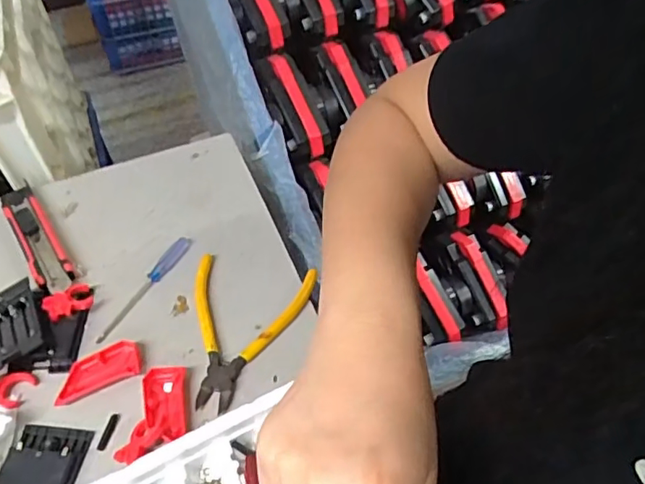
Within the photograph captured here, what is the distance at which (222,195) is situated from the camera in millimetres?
583

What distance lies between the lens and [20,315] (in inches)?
18.69

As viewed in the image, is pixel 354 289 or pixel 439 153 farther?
pixel 439 153

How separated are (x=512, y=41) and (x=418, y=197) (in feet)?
0.335

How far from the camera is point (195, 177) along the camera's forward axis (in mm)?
604

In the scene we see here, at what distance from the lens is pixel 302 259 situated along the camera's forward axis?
63.9 centimetres

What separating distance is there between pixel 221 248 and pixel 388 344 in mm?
311

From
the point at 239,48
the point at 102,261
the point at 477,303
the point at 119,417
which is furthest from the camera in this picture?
the point at 477,303

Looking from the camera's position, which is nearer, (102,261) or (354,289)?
(354,289)

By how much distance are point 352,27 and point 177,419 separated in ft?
1.843

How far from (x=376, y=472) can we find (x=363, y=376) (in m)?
0.043

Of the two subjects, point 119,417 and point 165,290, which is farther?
point 165,290

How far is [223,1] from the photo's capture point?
664 millimetres

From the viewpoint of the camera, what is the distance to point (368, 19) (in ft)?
2.509

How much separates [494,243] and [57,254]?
545 millimetres

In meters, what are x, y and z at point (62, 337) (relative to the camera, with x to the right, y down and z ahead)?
(-0.222, 0.081, 0.479)

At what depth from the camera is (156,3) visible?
185.8 centimetres

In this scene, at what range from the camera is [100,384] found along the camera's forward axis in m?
0.444

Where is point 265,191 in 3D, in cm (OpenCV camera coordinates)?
(-6.6, -5.8, 64.1)

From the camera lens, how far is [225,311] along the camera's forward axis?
0.495 m

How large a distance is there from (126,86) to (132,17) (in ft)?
0.763

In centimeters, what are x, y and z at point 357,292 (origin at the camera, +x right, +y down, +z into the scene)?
(1.8, 2.5, 27.6)

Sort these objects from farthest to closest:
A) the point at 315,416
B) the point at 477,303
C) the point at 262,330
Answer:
the point at 477,303, the point at 262,330, the point at 315,416
